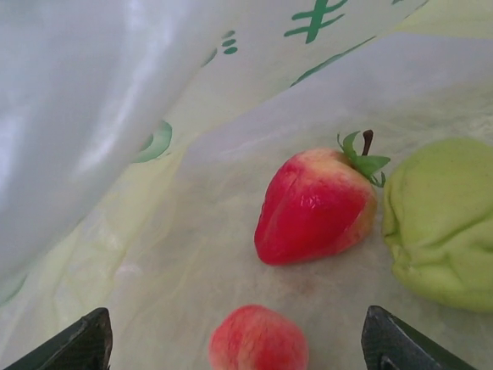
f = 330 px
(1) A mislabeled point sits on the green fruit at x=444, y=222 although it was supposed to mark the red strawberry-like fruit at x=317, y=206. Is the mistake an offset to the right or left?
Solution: right
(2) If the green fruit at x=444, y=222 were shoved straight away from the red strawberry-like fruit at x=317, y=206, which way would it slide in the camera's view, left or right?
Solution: right
